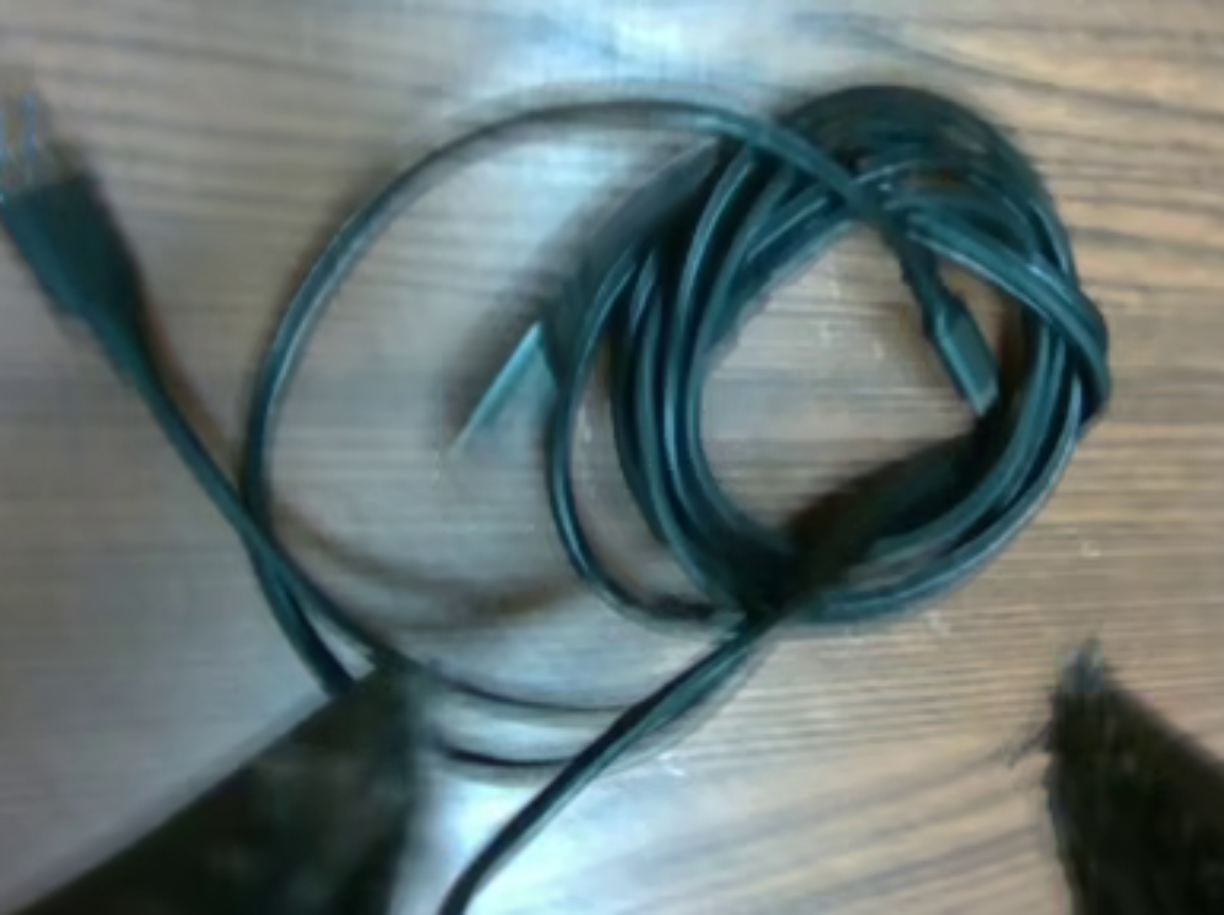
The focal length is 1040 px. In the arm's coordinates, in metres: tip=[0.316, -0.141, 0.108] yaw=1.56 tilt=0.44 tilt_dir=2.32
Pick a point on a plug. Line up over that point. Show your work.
Plug: at (36, 208)
Spot straight below the gripper: (556, 432)
Offset right in the picture ≈ -0.085 m
Offset up in the picture ≈ 0.043 m
Picture right, in the arm's axes = (cos(yaw), sin(yaw)) = (cos(1.56), sin(1.56)) = (0.011, 1.000)
Picture up, in the arm's axes = (-sin(yaw), cos(yaw)) = (-1.000, 0.011)
Move = offset right × picture right + offset up × picture up = -0.085 × (0.011, 1.000) + 0.043 × (-1.000, 0.011) = (-0.044, -0.085) m
Target = tip + move = (0.316, -0.141) + (-0.044, -0.085) = (0.272, -0.226) m
Distance to move = √((-0.044)² + (-0.085)²) = 0.096 m
Lined up already (within 0.02 m)? 0.096 ≥ 0.02, so no
